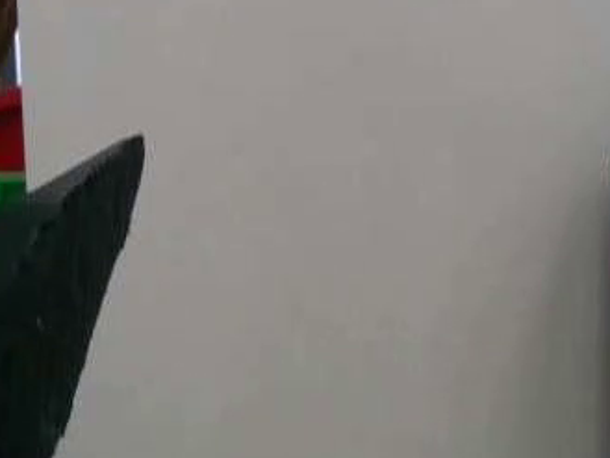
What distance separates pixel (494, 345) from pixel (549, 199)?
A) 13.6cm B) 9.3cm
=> B
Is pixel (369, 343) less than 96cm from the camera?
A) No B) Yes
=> B
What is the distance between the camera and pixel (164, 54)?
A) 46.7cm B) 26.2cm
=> A
